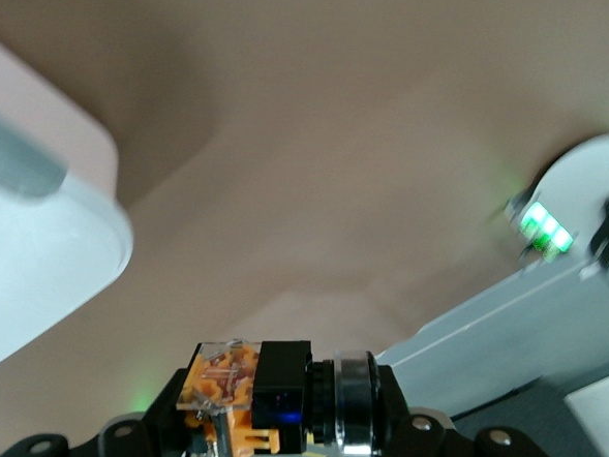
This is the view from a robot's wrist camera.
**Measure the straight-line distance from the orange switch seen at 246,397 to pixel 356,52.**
about 36.4 cm

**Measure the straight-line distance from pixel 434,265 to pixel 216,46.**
about 47.4 cm

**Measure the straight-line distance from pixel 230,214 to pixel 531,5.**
about 39.9 cm

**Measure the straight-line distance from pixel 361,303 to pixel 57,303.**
about 47.5 cm

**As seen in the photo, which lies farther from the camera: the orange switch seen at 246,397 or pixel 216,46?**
pixel 216,46

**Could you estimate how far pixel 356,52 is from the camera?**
about 40.0 cm

